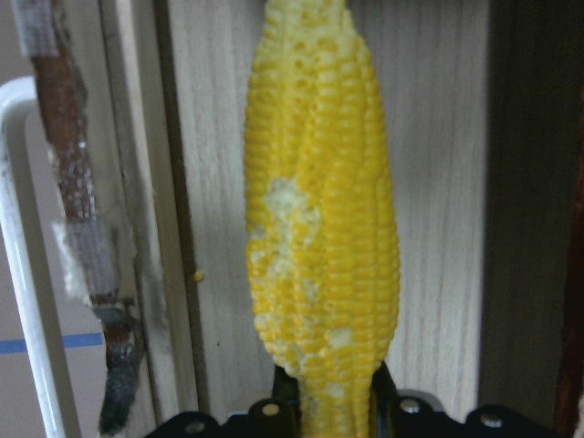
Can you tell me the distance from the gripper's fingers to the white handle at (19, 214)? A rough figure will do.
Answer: From the fingertips, the distance to the white handle at (19, 214) comes to 5 in.
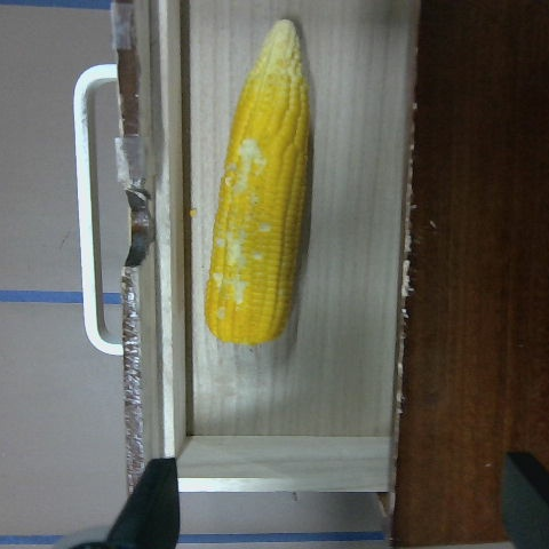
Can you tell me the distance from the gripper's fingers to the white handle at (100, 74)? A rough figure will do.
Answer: From the fingertips, the distance to the white handle at (100, 74) comes to 9 in.
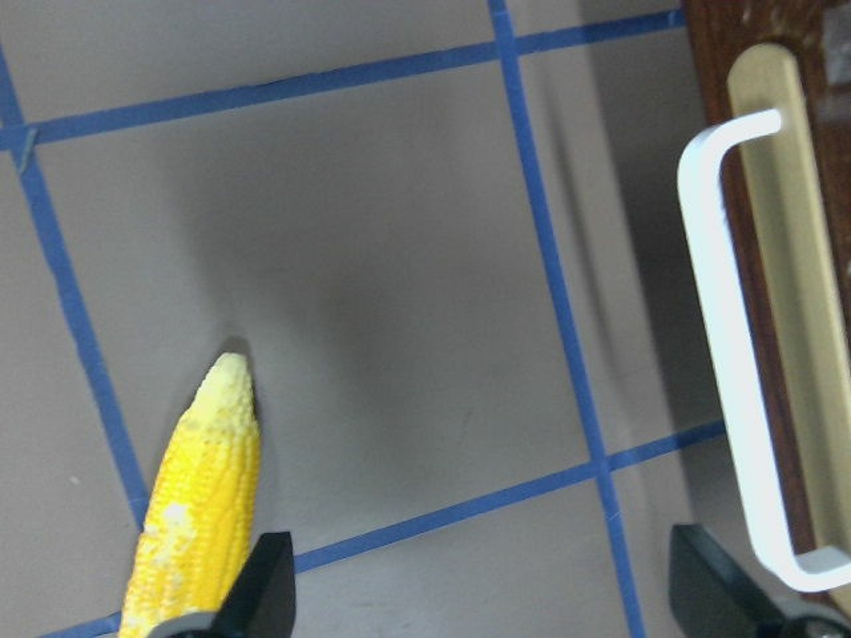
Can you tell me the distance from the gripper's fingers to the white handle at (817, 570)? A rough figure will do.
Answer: From the fingertips, the distance to the white handle at (817, 570) comes to 5 in.
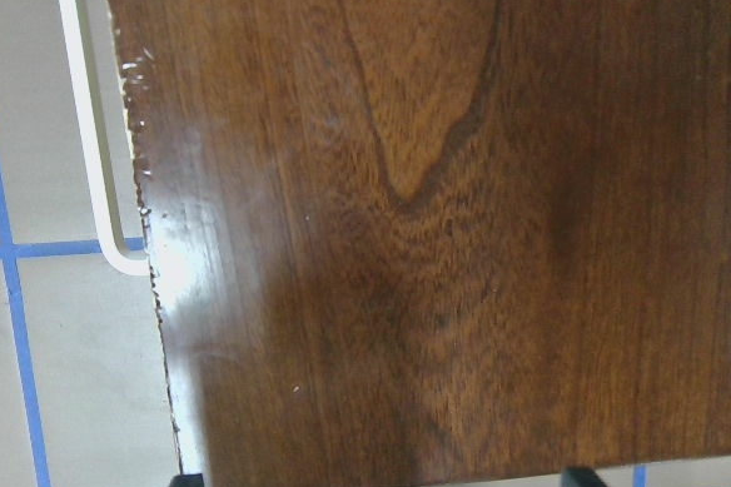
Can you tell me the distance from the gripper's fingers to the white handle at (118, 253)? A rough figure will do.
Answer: From the fingertips, the distance to the white handle at (118, 253) comes to 7 in.
